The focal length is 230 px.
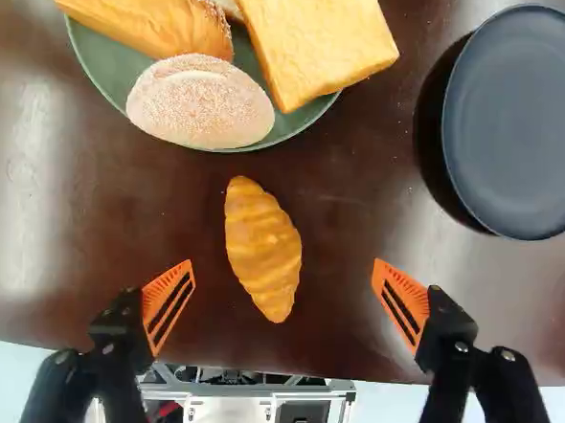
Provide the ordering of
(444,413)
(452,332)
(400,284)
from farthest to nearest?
(400,284) → (452,332) → (444,413)

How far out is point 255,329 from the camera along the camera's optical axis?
246 millimetres

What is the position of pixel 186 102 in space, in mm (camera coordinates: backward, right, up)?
(-157, -66, 74)

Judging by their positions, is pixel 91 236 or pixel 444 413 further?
pixel 91 236

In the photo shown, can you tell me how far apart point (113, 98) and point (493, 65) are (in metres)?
0.38

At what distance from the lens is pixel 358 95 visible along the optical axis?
0.774 ft

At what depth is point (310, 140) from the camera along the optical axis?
0.771ft

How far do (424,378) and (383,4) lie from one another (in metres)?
0.43

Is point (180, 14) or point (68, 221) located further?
point (68, 221)

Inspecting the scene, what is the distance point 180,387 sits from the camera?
1.502ft

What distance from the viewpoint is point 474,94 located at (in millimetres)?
244

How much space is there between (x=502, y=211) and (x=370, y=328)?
0.21 m

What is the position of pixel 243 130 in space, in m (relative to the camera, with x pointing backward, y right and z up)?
(-0.181, -0.031, 0.063)

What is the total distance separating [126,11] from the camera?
0.517ft

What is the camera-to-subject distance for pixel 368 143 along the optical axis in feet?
0.79

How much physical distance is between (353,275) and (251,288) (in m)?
0.12

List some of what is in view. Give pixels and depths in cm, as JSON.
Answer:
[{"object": "croissant", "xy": [264, 249], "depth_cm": 19.4}, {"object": "green plate", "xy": [302, 123], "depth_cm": 21.7}, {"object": "seeded roll", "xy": [200, 101], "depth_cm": 15.9}, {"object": "empty plate", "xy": [518, 123], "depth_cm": 25.4}]

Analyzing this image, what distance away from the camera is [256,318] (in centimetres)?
24.5
